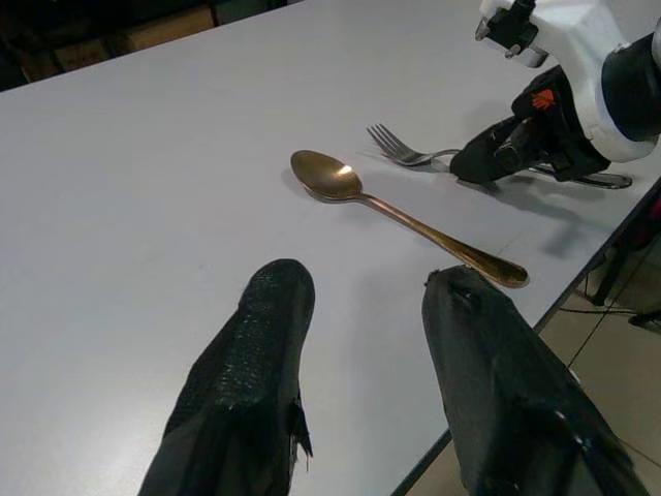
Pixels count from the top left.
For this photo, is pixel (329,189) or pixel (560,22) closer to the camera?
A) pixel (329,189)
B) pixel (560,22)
B
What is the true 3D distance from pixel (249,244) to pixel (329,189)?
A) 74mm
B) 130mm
A
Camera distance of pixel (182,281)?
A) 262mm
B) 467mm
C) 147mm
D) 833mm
A
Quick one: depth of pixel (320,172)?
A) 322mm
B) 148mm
A
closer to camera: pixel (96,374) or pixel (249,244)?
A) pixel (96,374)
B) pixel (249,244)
A
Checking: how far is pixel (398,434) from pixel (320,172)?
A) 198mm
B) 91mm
A
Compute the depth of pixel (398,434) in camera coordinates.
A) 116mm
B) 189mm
B
